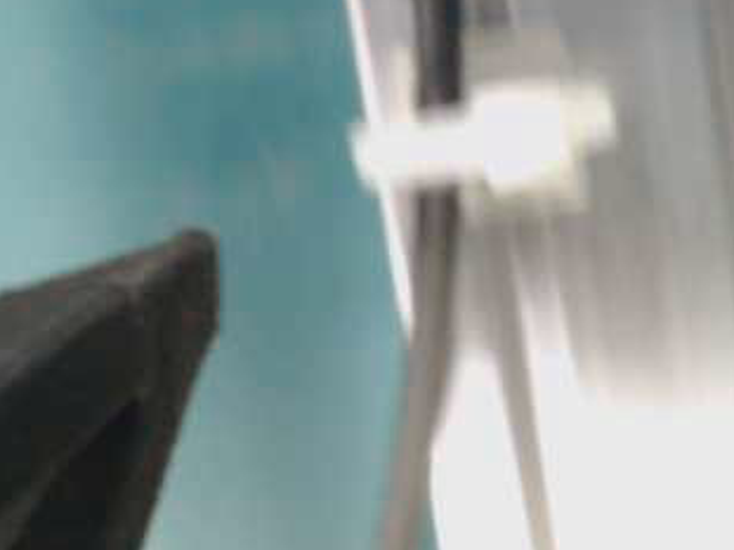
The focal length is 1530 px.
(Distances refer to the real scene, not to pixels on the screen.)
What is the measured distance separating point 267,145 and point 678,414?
68 mm

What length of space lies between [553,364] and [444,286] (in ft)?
0.065

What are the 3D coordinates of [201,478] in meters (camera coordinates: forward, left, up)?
(0.224, 0.023, -0.029)

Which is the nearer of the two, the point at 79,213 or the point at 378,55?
the point at 378,55

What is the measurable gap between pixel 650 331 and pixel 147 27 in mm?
81

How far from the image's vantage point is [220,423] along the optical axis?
22.2 centimetres

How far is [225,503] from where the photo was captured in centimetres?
22.5

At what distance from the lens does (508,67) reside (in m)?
0.185

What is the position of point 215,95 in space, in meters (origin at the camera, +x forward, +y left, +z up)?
(0.215, 0.021, 0.025)

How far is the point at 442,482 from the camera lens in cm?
20.2

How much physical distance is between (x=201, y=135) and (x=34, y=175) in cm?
2.4

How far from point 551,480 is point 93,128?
0.262 ft

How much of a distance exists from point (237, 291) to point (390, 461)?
33mm

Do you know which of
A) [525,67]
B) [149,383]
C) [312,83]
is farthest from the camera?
[312,83]

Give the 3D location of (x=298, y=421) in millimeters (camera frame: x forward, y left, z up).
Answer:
(222, 10, -21)

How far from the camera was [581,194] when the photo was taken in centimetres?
19.2

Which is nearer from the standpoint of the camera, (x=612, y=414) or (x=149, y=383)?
(x=149, y=383)

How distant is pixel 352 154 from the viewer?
215mm

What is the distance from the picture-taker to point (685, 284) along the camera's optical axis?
193mm

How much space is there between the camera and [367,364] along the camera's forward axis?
21.9 cm

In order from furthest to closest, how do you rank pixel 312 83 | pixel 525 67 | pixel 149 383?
pixel 312 83
pixel 525 67
pixel 149 383

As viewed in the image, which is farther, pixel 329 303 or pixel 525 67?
pixel 329 303

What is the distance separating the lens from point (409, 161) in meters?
0.185
